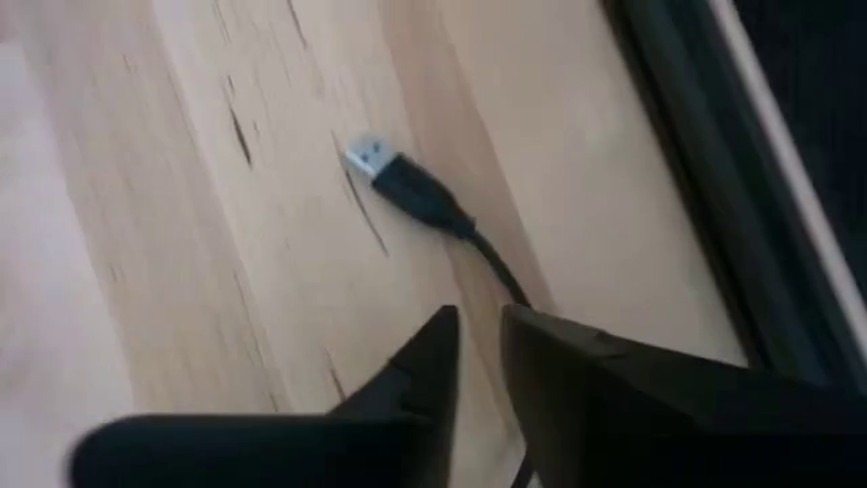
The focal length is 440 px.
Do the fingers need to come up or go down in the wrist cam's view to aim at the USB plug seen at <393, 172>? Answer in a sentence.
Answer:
Head up to aim at the USB plug seen at <393, 172>.
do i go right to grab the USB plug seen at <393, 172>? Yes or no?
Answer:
No
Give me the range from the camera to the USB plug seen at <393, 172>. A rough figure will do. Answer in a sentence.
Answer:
I'd say 14 cm.
